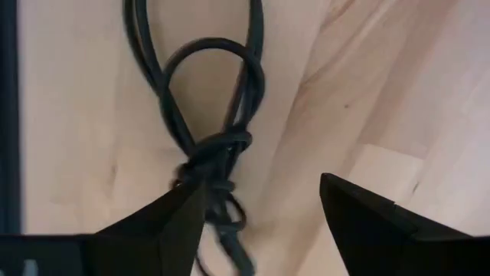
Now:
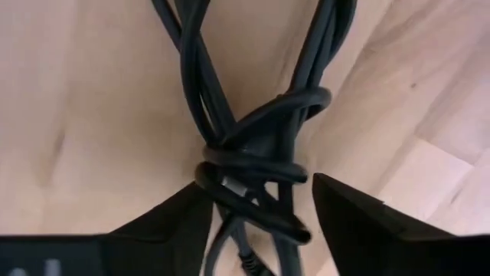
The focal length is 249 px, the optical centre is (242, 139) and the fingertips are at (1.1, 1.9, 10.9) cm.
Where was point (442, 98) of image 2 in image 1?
[375, 112]
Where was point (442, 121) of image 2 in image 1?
[382, 128]
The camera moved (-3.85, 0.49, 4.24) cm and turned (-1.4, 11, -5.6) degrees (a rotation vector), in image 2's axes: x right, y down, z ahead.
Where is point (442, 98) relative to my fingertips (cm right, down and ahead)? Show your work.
In image 1: (375, 112)
Lens distortion: small
Corrected for the turn = (375, 112) rotated by (1.4, -11, 5.6) degrees = (321, 118)
Parallax in x = 321 - 442 = -121 px
Pixels from centre = 321 - 242 = 79 px
Depth = (focal length * move right - pixels from centre * move ahead) / parallax = (249 * (-3.85) - 79 * 4.24) / (-121) = (-958.65 - 334.96) / (-121) = -1293.61 / (-121) = 10.7 cm
Right of the camera = (x - centre x) * depth / focal length = (442 - 242) * 10.7 / 249 = 8.6 cm
Down from the camera = (y - centre y) * depth / focal length = (98 - 139) * 10.7 / 249 = -1.8 cm
From the fingertips = (right, down, depth) - fingertips = (8.6, -1.8, 10.7) - (1.1, 1.9, 10.9) = (7.5, -3.7, -0.2) cm
Between the fingers? no
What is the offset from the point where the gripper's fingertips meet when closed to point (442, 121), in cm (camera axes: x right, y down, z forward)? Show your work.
In image 1: (382, 128)
Lens distortion: small
Corrected for the turn = (382, 128) rotated by (1.4, -11, 5.6) degrees = (325, 133)
Parallax in x = 325 - 442 = -117 px
Pixels from centre = 325 - 242 = 83 px
Depth = (focal length * move right - pixels from centre * move ahead) / parallax = (249 * (-3.85) - 83 * 4.24) / (-117) = (-958.65 - 351.92) / (-117) = -1310.57 / (-117) = 11.2 cm
Right of the camera = (x - centre x) * depth / focal length = (442 - 242) * 11.2 / 249 = 9.0 cm
Down from the camera = (y - centre y) * depth / focal length = (121 - 139) * 11.2 / 249 = -0.8 cm
From the fingertips = (right, down, depth) - fingertips = (9.0, -0.8, 11.2) - (1.1, 1.9, 10.9) = (7.9, -2.7, 0.3) cm
Between the fingers? no
